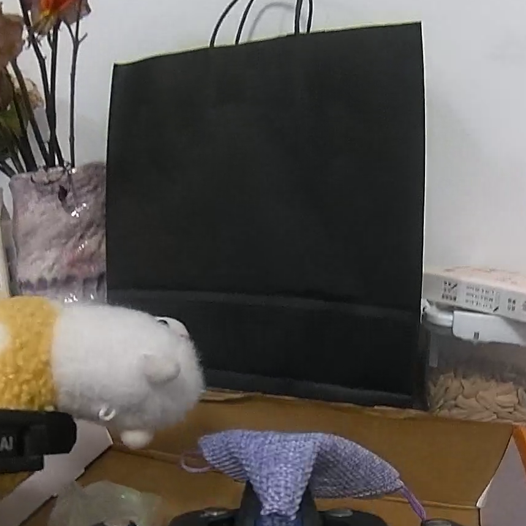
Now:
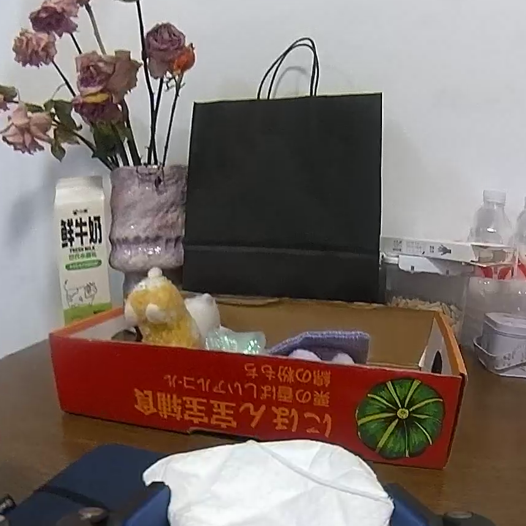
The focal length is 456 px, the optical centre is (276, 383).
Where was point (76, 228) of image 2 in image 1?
out of view
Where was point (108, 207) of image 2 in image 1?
[9, 234]
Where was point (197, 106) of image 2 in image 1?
[118, 68]
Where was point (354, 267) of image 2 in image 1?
[378, 335]
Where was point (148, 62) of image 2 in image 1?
[30, 12]
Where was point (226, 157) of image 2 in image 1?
[162, 145]
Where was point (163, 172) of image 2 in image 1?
[70, 178]
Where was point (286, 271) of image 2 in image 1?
[263, 335]
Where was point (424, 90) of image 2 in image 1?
[480, 34]
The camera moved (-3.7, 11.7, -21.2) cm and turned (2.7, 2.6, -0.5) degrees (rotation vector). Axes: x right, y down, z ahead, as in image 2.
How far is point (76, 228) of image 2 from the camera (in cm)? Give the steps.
In image 1: out of view, so can't triangulate
Estimated depth ≈ 54.8 cm
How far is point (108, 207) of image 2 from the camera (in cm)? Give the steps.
In image 1: (9, 234)
Lens distortion: too large to triangulate
Estimated depth ≈ 57.2 cm
